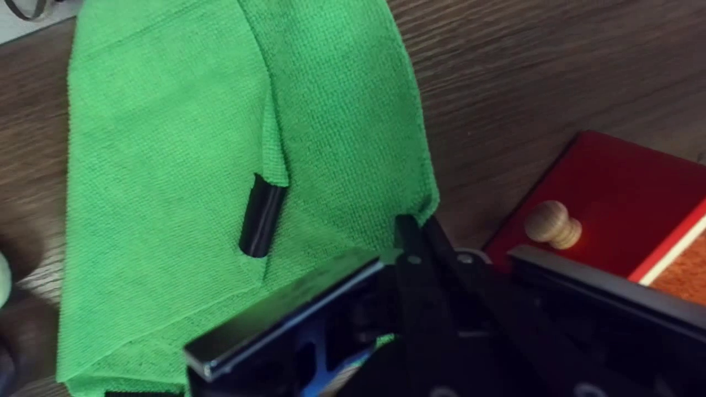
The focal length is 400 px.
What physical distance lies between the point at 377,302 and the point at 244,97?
0.130m

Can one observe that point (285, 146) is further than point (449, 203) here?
No

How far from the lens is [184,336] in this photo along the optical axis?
0.783 ft

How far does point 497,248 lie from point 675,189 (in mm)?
101

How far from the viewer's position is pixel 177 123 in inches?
8.01

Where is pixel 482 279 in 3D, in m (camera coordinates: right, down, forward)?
(0.036, 0.022, 0.112)

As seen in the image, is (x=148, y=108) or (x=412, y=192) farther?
(x=148, y=108)

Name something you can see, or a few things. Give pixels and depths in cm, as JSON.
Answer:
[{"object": "cloth", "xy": [171, 143], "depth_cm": 20.6}]

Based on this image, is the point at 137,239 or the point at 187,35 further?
the point at 137,239

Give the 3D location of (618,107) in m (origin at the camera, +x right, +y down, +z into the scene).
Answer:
(0.159, -0.056, 0.243)

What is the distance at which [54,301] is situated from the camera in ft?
0.806

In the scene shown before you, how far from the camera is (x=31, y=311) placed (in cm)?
24.7

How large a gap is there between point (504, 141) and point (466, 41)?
0.064m

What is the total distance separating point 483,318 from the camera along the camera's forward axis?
10.0cm

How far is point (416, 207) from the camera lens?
0.173 metres

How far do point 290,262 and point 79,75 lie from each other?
137 millimetres

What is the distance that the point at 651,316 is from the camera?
0.315ft

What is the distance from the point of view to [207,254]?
0.228 metres
